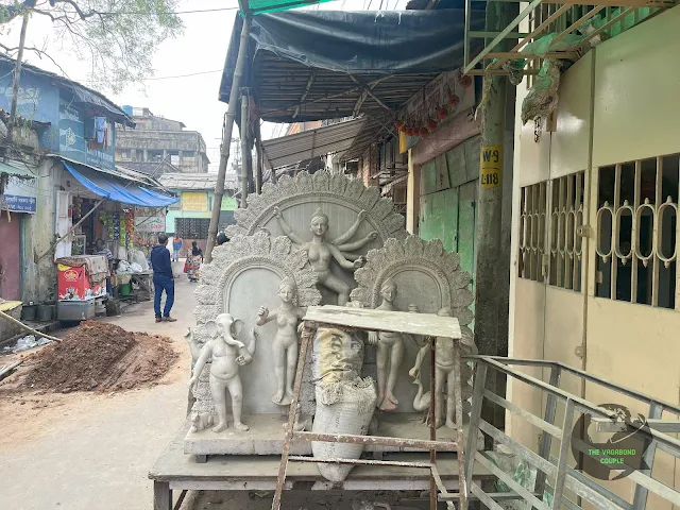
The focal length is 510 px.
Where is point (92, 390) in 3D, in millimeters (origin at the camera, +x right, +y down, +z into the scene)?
(-3296, 1807, 6781)

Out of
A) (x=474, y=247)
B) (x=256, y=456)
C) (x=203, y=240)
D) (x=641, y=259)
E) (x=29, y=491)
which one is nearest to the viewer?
(x=641, y=259)

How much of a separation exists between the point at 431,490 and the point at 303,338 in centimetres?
129

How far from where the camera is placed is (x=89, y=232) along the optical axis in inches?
588

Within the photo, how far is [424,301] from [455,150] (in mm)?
4075

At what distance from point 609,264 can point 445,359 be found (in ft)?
4.02

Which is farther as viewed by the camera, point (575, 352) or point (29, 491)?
point (29, 491)

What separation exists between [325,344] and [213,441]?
0.96m

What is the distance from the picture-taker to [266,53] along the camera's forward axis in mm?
5043

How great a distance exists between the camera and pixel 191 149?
33.9 m

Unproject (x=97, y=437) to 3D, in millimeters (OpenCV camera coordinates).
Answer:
(-2508, 1882, 5250)

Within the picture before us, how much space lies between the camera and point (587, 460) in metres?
3.19

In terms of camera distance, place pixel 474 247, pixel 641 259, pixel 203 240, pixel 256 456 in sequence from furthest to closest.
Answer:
pixel 203 240 > pixel 474 247 > pixel 256 456 > pixel 641 259

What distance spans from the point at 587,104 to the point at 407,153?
668 cm

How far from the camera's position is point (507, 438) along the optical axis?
269 cm

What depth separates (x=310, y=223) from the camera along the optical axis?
4.55 metres

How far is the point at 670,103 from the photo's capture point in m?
2.61

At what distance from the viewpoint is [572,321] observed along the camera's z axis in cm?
354

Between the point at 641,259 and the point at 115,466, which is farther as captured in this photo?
the point at 115,466

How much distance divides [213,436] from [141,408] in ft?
10.7

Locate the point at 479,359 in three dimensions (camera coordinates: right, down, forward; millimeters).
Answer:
(800, 599, 2910)

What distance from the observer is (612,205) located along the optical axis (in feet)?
10.4

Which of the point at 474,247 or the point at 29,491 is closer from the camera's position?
the point at 29,491
